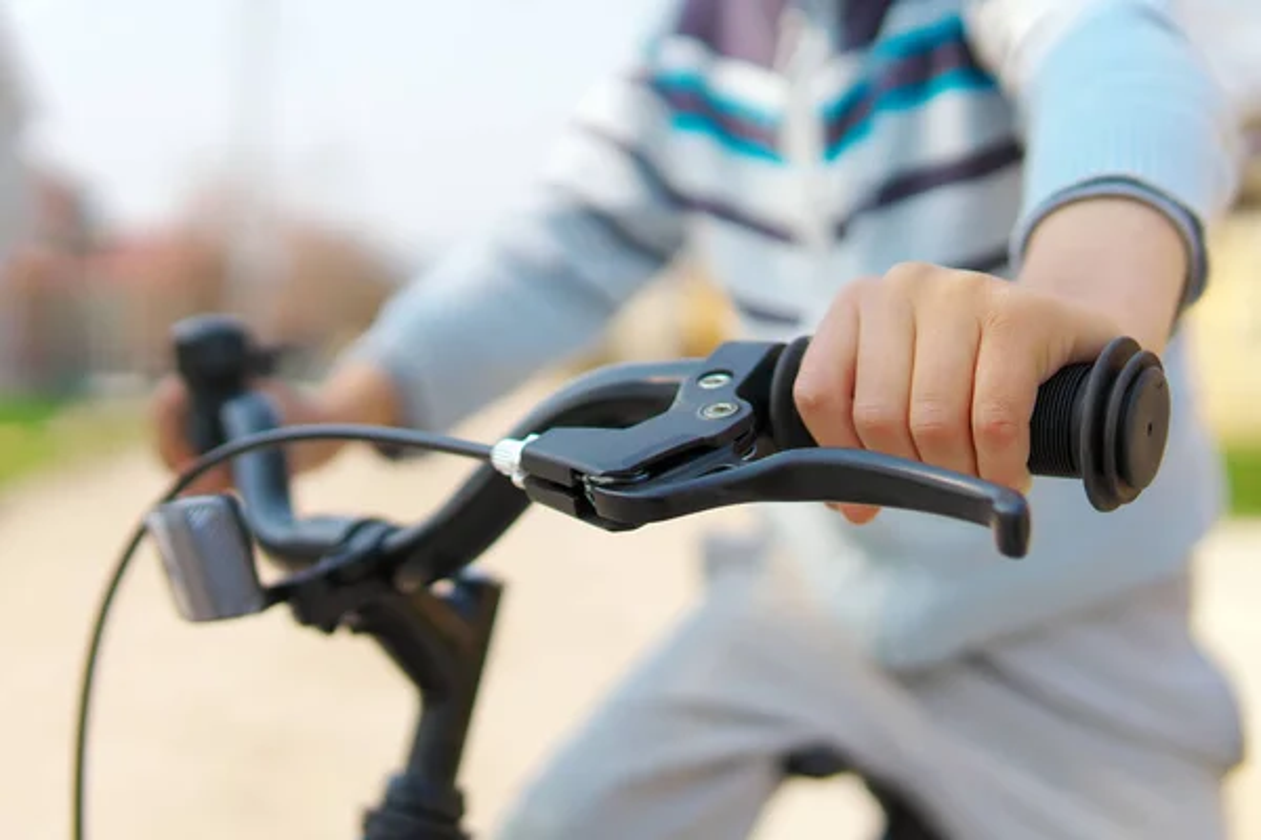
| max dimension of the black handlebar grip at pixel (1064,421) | 9.8 cm. |
